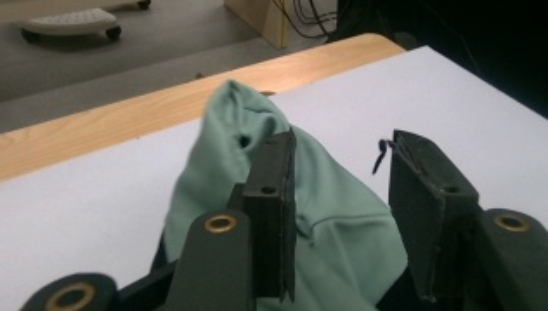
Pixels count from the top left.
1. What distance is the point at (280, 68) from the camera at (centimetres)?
49.9 cm
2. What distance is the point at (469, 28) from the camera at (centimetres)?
84.1 cm
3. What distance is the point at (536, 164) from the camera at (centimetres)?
34.5 cm
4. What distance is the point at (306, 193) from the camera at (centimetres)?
23.0 cm
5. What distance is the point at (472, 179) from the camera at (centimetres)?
33.1 cm
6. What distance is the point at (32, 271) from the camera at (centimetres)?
27.2 cm
